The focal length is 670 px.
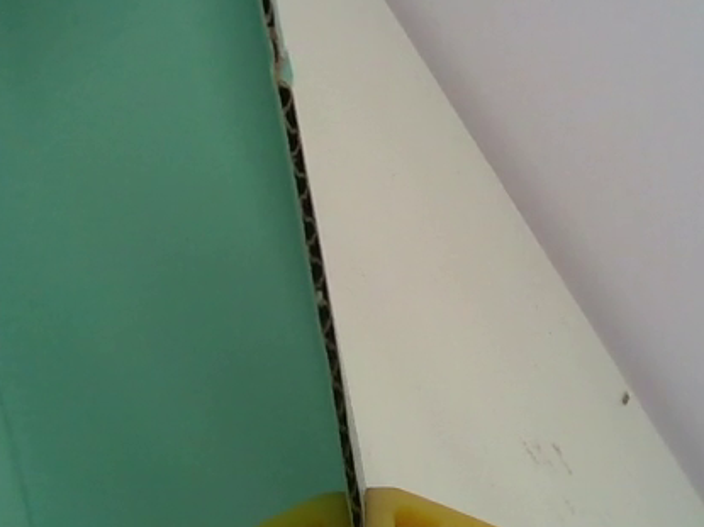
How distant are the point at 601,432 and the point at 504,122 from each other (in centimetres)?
22.6

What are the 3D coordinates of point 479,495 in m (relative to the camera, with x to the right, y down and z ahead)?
(0.063, 0.116, 0.330)

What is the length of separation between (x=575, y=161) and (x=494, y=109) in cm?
7.0

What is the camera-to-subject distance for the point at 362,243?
1.170 ft

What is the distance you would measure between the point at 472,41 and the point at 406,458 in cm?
31.1

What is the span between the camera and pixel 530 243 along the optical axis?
49.1 centimetres

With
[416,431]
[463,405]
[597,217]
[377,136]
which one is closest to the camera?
[416,431]

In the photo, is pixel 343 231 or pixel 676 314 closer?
pixel 343 231

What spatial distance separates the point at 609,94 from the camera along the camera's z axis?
436 mm

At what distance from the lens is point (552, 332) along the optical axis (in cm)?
45.4

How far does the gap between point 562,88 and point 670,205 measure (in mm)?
106

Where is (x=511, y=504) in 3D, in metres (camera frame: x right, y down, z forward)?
(0.083, 0.126, 0.344)

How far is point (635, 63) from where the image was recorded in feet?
1.39

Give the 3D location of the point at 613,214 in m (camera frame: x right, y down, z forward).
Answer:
(0.180, -0.034, 0.458)

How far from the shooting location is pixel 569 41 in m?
0.44

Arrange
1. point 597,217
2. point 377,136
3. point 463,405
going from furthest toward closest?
1. point 597,217
2. point 377,136
3. point 463,405

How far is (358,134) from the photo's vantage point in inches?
15.80

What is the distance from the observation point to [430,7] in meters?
0.49

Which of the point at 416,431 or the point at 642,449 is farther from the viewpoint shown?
the point at 642,449

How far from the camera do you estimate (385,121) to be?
0.43m

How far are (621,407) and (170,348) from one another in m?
0.45

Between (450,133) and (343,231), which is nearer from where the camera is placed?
(343,231)

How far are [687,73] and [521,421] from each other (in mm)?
235
